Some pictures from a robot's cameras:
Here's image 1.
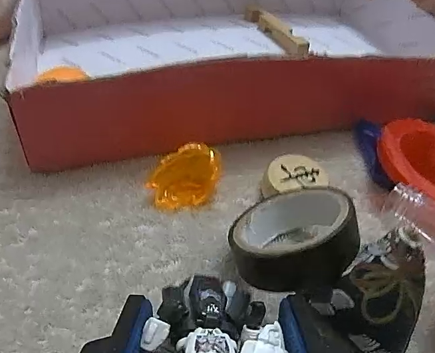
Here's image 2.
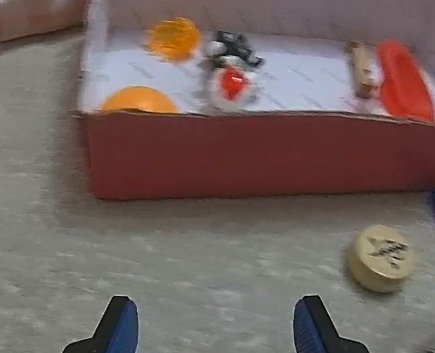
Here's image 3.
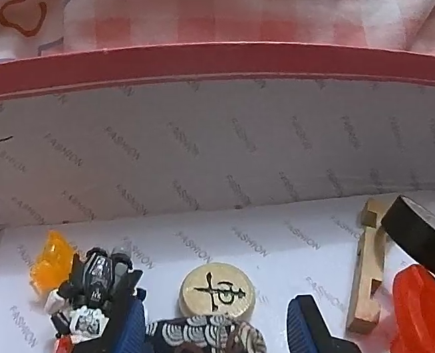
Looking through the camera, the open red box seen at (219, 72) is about 6in away.
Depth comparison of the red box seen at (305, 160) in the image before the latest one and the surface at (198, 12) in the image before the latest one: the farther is the surface at (198, 12) in the image before the latest one.
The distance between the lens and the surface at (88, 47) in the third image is 7in.
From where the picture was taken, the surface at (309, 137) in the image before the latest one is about 7in away.
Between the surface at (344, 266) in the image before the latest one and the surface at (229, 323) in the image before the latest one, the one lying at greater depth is the surface at (344, 266) in the image before the latest one.
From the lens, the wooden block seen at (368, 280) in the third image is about 7in away.
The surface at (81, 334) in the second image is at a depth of 5in.
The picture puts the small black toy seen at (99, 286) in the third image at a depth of 6in.
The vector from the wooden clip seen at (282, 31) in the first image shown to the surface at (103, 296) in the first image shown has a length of 9in.
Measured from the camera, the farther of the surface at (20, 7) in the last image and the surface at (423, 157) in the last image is the surface at (423, 157) in the last image.
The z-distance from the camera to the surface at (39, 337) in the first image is 5in.
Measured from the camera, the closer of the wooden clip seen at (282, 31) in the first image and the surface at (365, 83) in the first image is the surface at (365, 83) in the first image.
